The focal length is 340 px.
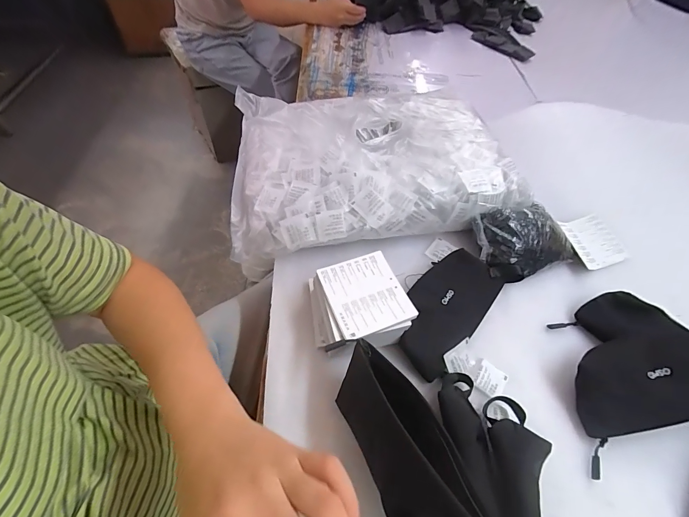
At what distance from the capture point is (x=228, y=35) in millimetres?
1224

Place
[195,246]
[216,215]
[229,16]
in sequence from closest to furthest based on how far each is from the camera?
[229,16]
[195,246]
[216,215]

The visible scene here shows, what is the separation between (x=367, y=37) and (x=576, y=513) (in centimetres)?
116.2

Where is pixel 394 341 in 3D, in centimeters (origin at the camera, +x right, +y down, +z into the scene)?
(6.1, 10.1, 41.0)

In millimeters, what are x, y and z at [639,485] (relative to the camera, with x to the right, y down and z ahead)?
(313, 241, 356)

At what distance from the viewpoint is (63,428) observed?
241 millimetres

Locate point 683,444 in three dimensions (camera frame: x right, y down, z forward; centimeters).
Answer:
(37.7, 20.6, 37.3)

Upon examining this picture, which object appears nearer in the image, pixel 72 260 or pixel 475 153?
pixel 72 260

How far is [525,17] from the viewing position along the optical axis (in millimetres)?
1193

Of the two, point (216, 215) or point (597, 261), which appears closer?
point (597, 261)

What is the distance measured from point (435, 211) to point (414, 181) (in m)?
0.054

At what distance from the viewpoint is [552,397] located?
0.406 meters

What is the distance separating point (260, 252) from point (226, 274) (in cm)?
100.2

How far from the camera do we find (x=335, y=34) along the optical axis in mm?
1006

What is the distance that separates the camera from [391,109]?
23.96 inches

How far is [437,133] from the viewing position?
1.863 ft

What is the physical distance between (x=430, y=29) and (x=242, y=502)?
50.73 inches

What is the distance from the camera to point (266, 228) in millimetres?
475

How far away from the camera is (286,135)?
542 millimetres

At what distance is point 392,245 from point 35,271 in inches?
16.32

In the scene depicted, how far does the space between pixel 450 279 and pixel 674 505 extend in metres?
0.319

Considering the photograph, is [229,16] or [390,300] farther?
[229,16]

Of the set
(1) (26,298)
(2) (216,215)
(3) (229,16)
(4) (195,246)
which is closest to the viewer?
(1) (26,298)
